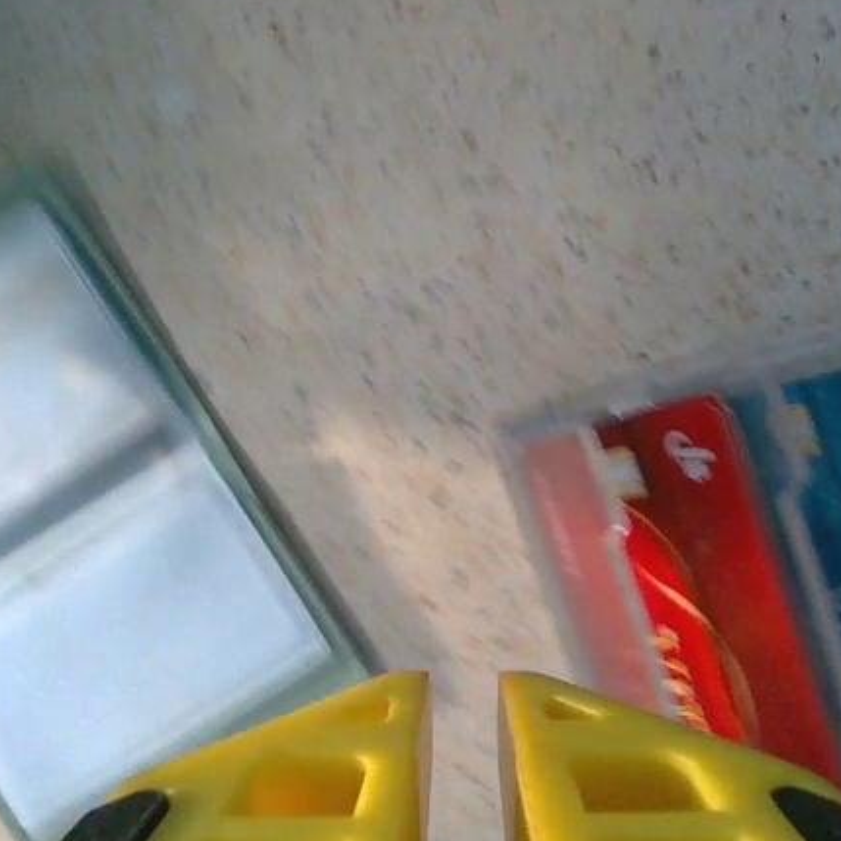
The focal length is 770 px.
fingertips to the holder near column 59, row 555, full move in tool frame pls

Left: 10.2cm, down: 4.3cm and forward: 9.1cm

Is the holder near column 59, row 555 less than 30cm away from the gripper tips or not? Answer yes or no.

Yes

